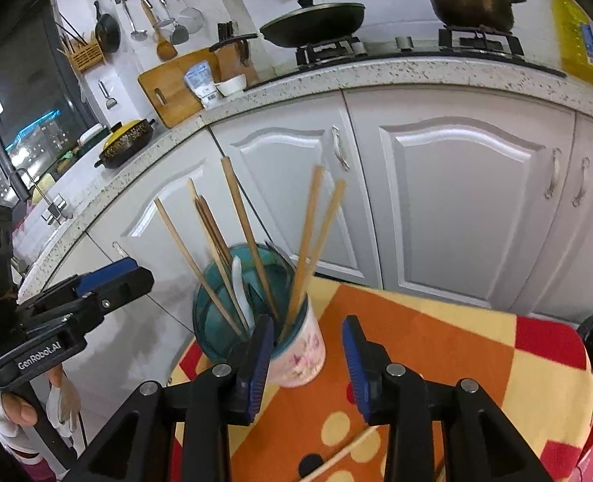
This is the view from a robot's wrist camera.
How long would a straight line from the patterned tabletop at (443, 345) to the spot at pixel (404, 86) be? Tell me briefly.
My estimate is 40.1 centimeters.
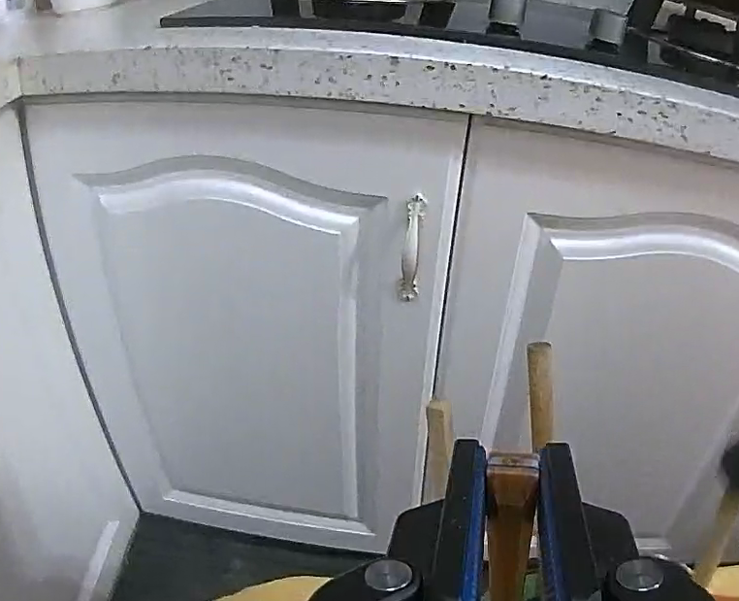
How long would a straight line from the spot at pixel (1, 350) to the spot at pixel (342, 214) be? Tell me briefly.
My estimate is 39.3 centimeters.
